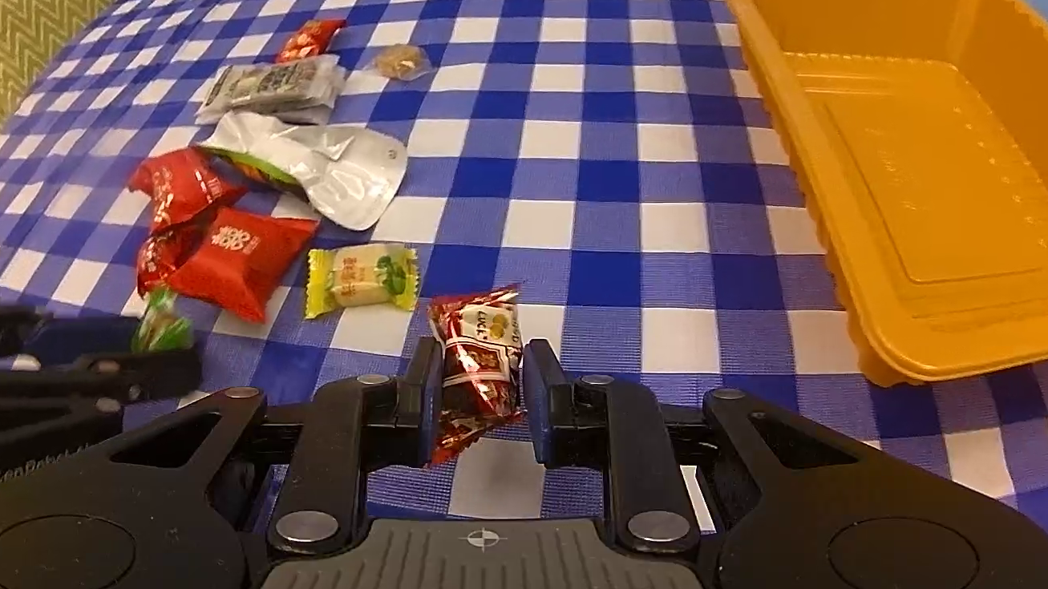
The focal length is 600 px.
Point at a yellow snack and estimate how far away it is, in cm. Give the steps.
Position in the image: (362, 281)
Endpoints: (307, 283), (419, 275)
Apparent size = sqrt((419 - 307)^2 + (283 - 275)^2) = 112 px
Physical size: about 4.5 cm
Depth = focal length * physical size / apparent size = 600 * 4.5 / 112 = 24.1 cm
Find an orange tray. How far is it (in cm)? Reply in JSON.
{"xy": [965, 169], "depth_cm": 23.3}
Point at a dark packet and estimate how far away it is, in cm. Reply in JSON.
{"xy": [272, 85], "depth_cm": 32.0}
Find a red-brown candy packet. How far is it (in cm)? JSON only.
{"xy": [476, 365], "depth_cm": 13.7}
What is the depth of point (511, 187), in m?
0.27
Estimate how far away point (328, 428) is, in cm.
7.8
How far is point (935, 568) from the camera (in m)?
0.04
